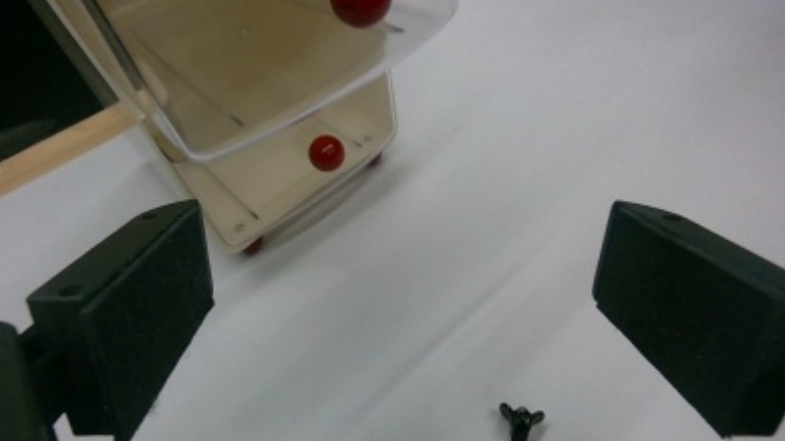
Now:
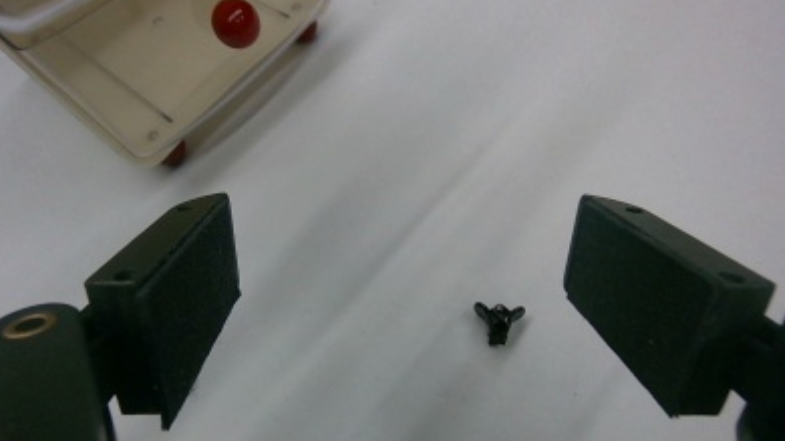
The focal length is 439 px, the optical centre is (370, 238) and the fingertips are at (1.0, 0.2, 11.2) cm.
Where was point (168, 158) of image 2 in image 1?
[248, 247]
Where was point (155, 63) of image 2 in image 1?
[250, 170]
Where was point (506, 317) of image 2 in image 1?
[527, 419]
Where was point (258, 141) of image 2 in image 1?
[323, 242]
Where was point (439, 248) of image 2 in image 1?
[472, 351]
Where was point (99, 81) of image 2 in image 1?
[205, 180]
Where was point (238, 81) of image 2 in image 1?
[316, 193]
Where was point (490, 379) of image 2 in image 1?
out of view
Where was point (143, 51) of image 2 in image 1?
[242, 160]
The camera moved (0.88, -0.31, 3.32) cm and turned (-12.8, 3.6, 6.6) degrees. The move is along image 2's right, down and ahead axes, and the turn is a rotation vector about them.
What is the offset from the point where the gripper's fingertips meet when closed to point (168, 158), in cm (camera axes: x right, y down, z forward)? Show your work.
Same point in image 1: (248, 247)
Lens distortion: small
Without the rotation = (248, 247) rotated by (12.8, -3.6, -6.6) degrees = (211, 163)
Parallax in x = 211 - 168 = 43 px
Pixels from centre = 211 - 370 = -159 px
Depth = (focal length * move right - pixels from centre * move ahead) / parallax = (439 * 0.88 - (-159) * 3.32) / 43 = (386.32 - (-527.88)) / 43 = 914.2 / 43 = 21.3 cm
Right of the camera = (x - centre x) * depth / focal length = (168 - 370) * 21.3 / 439 = -9.8 cm
Down from the camera = (y - centre y) * depth / focal length = (158 - 238) * 21.3 / 439 = -3.9 cm
Offset = (right, down, depth) - fingertips = (-9.8, -3.9, 21.3) - (1.0, 0.2, 11.2) = (-10.8, -4.1, 10.1) cm
Would the fingertips close on that exact spot? no
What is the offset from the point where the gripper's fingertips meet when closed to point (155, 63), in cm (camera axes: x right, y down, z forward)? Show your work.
Same point in image 1: (250, 170)
Lens distortion: small
Without the rotation = (250, 170) rotated by (12.8, -3.6, -6.6) degrees = (198, 79)
Parallax in x = 198 - 155 = 43 px
Pixels from centre = 198 - 370 = -172 px
Depth = (focal length * move right - pixels from centre * move ahead) / parallax = (439 * 0.88 - (-172) * 3.32) / 43 = (386.32 - (-571.04)) / 43 = 957.36 / 43 = 22.3 cm
Right of the camera = (x - centre x) * depth / focal length = (155 - 370) * 22.3 / 439 = -10.9 cm
Down from the camera = (y - centre y) * depth / focal length = (63 - 238) * 22.3 / 439 = -8.9 cm
Offset = (right, down, depth) - fingertips = (-10.9, -8.9, 22.3) - (1.0, 0.2, 11.2) = (-11.9, -9.1, 11.1) cm
Would the fingertips close on that exact spot? no
